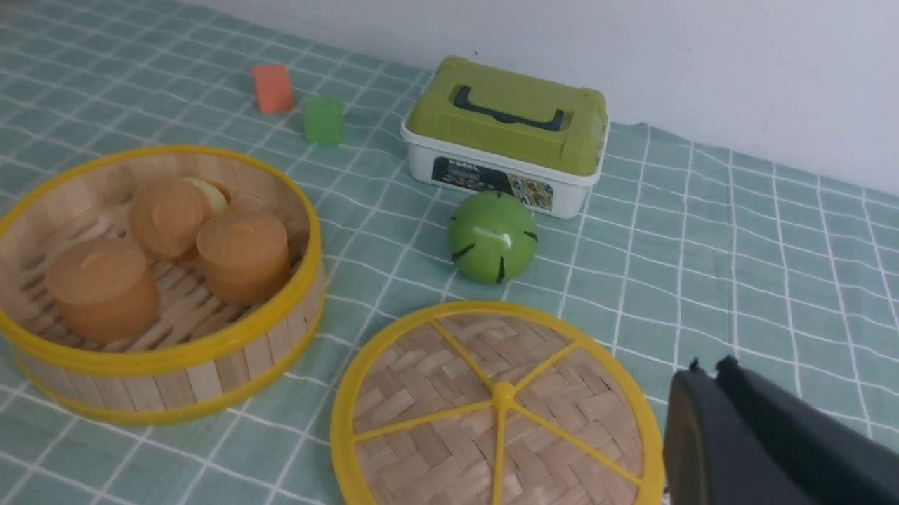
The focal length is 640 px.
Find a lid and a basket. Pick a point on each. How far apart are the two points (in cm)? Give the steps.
Lid: pixel (503, 113), depth ≈ 60.8 cm
Basket: pixel (216, 349), depth ≈ 41.1 cm
Offset in the image plane ≈ 28.1 cm
Depth offset = 60.8 - 41.1 = 19.7 cm
Total distance = √(offset in the image plane² + depth offset²) = √(28.1² + 19.7²) = 34.3 cm
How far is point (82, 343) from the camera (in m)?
0.445
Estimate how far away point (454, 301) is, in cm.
52.0
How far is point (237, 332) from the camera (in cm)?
41.4
